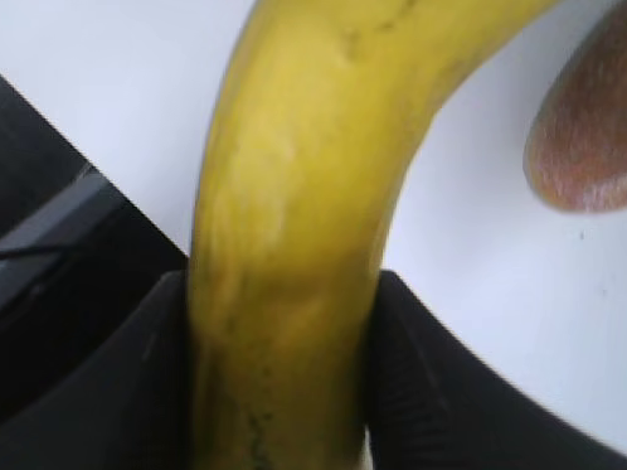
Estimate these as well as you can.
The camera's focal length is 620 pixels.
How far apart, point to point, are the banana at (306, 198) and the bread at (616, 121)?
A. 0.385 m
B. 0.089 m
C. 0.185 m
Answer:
C
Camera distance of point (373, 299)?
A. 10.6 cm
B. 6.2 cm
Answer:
A
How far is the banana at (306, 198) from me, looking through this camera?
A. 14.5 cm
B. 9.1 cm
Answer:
B
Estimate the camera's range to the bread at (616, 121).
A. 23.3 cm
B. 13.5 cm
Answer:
A
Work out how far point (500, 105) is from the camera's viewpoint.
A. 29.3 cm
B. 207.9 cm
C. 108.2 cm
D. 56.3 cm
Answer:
A
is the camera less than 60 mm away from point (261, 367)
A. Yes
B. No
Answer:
B
